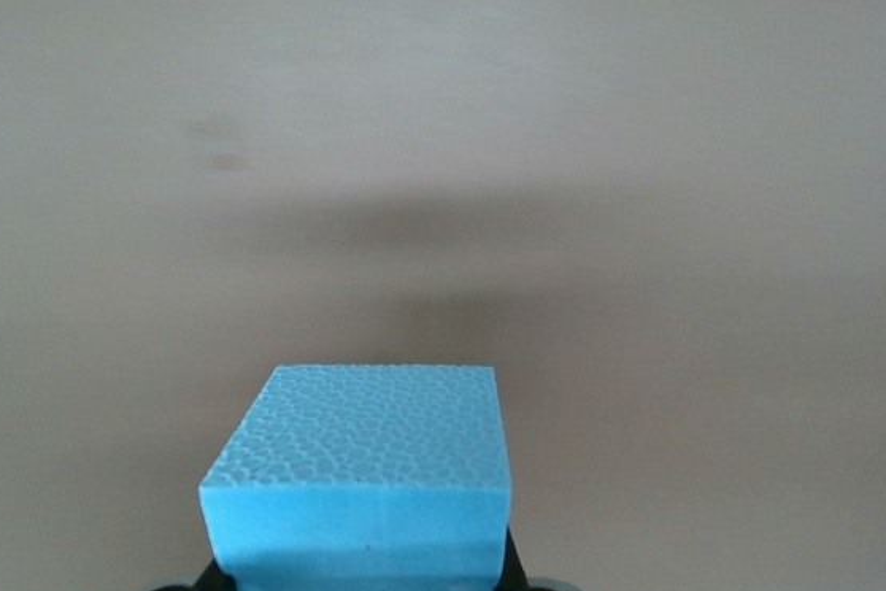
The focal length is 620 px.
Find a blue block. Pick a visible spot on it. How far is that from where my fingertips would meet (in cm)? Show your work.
Where the fingertips would meet: pixel (374, 543), depth ≈ 16.4 cm
Blue block: pixel (356, 493), depth ≈ 12.1 cm
Ahead = object depth - fingertip depth = 12.1 - 16.4 = -4.3 cm
Right of the fingertips ≈ -0.1 cm
Down from the fingertips ≈ -2.6 cm
Total distance = sqrt(ahead^2 + right^2 + down^2) = sqrt((-4.3)^2 + (-0.1)^2 + (-2.6)^2) = 5.0 cm
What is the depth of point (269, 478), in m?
0.124
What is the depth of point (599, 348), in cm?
36.6
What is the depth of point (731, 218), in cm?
34.3
